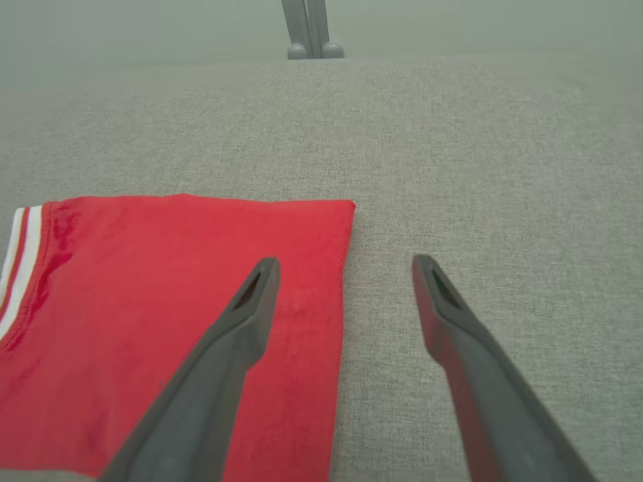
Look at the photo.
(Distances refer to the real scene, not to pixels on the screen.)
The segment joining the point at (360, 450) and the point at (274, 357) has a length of 0.063 m.
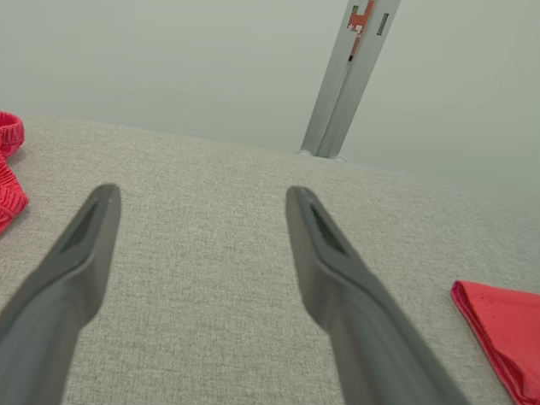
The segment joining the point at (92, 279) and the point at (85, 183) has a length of 0.262 m.
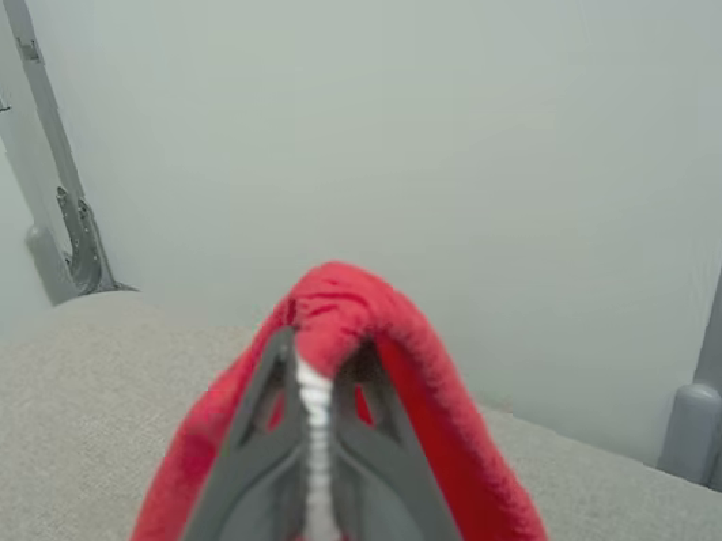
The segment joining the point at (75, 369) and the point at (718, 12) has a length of 0.533 m.
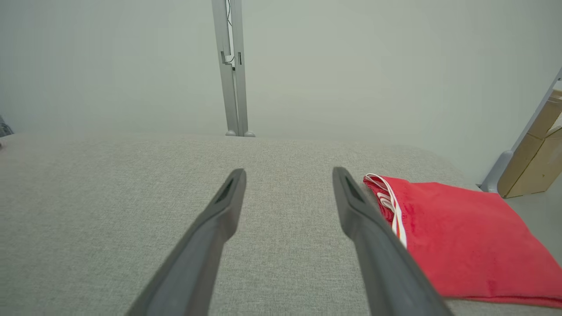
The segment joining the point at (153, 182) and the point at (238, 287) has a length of 0.207 m.
